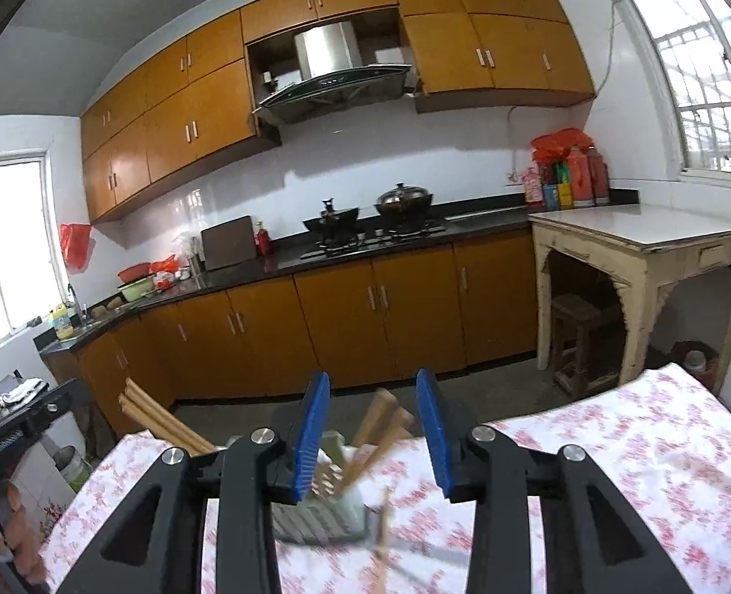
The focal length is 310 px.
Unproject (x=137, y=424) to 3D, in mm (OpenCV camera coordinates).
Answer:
(-1380, 761, 1352)

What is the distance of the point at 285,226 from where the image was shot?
1.930 m

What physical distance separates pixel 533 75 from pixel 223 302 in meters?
2.121

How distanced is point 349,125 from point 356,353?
1372 millimetres

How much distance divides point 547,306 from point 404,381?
33.22 inches

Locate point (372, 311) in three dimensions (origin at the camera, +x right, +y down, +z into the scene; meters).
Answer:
(0.036, 0.070, 1.468)

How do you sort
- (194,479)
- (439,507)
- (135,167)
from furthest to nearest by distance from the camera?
1. (135,167)
2. (439,507)
3. (194,479)

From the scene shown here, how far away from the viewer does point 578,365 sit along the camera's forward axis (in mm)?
1003

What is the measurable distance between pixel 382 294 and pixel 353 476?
1.226 m

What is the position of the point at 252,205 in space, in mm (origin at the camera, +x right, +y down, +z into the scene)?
(-760, -616, 1904)

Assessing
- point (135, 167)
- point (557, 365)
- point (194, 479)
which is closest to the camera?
point (194, 479)

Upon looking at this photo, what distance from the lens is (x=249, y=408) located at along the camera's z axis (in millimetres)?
1689

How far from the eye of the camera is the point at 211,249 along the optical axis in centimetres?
194.1

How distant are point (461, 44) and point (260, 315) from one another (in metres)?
1.815

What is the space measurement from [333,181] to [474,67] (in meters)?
1.100

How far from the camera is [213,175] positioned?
1857mm

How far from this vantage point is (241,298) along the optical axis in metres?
1.488

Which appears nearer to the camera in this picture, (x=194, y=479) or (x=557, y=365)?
(x=194, y=479)

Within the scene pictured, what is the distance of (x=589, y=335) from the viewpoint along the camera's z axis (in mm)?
952

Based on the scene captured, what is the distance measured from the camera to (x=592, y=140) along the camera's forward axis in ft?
4.567

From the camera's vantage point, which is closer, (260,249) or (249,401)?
(249,401)

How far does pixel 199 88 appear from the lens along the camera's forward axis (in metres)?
1.321
